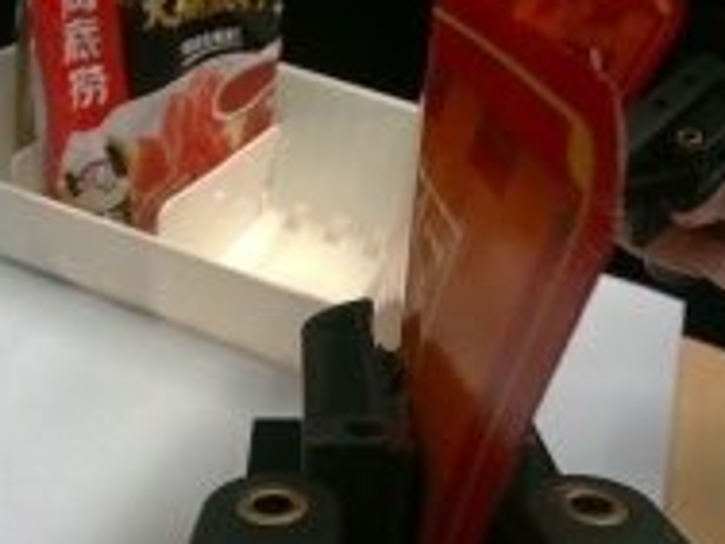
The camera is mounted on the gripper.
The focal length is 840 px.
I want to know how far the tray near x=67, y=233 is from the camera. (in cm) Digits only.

38.9

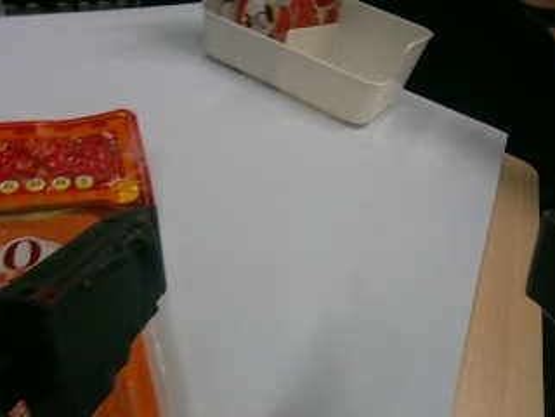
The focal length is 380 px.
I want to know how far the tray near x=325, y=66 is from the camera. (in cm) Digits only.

36.2

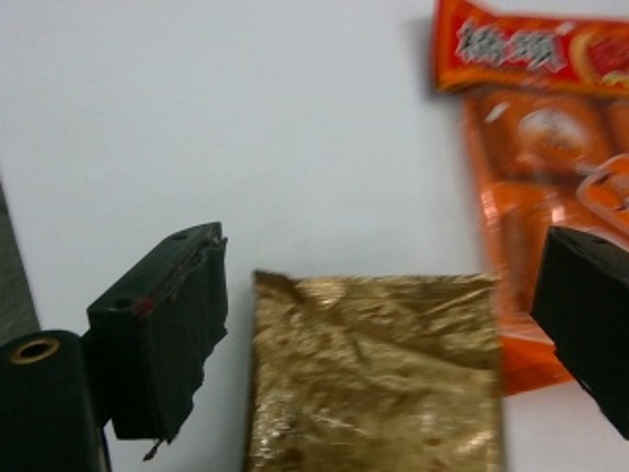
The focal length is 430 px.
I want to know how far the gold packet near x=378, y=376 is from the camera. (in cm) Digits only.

14.1

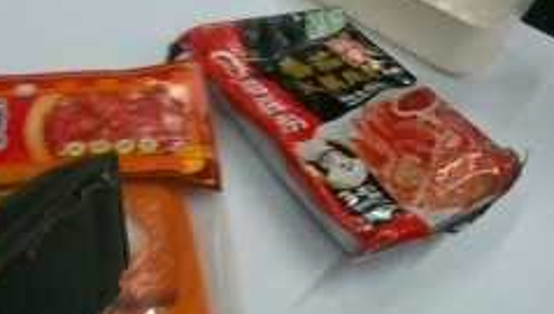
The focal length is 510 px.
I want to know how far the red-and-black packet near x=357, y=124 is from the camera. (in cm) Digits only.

30.1

